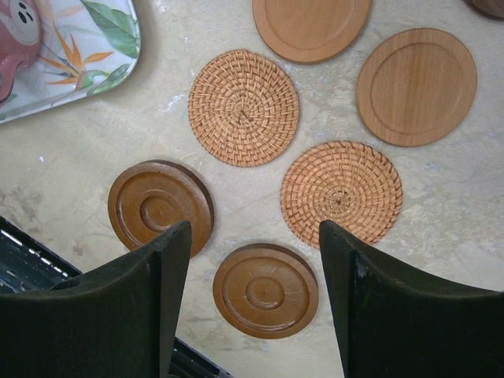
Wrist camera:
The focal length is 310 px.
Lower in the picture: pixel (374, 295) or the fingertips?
pixel (374, 295)

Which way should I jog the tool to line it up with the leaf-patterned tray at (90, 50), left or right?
left

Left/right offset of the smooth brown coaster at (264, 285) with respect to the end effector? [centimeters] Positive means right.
0.9

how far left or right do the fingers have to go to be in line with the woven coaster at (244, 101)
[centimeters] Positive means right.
-1.0

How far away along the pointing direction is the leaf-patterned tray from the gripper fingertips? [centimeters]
19.1

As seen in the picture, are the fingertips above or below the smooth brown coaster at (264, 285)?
above

